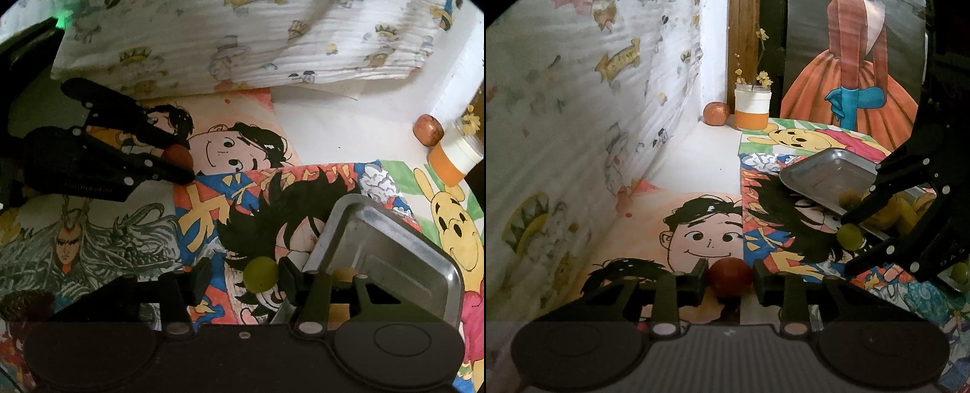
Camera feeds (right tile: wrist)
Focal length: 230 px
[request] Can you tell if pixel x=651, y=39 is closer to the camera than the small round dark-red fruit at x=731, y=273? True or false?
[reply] false
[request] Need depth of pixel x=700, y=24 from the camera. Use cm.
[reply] around 41.8 centimeters
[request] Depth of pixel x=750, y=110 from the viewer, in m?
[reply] around 0.455 meters
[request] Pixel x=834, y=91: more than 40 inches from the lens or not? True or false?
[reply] false
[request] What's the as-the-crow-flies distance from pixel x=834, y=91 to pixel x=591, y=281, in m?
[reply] around 0.860 meters
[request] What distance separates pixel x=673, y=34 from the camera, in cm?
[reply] around 23.5 centimeters
